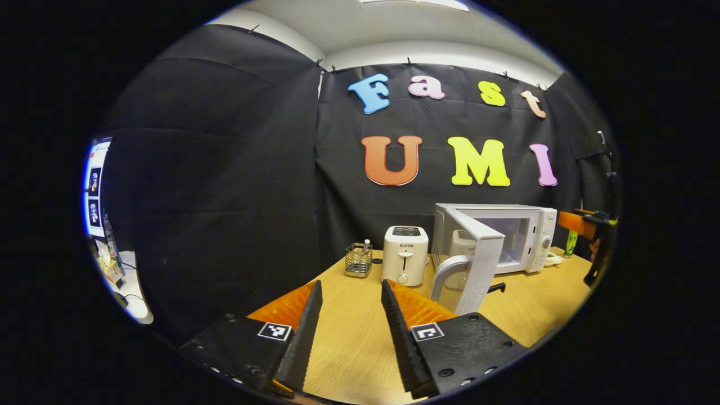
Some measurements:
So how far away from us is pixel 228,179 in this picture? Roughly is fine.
Close to 54 centimeters.

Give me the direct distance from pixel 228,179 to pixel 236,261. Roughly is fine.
I get 36 centimeters.

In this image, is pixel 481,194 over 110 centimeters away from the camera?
no

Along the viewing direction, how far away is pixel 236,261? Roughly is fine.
About 56 centimeters.

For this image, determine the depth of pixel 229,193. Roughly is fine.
The depth is 55 centimeters.

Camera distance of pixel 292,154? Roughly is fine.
Roughly 76 centimeters.

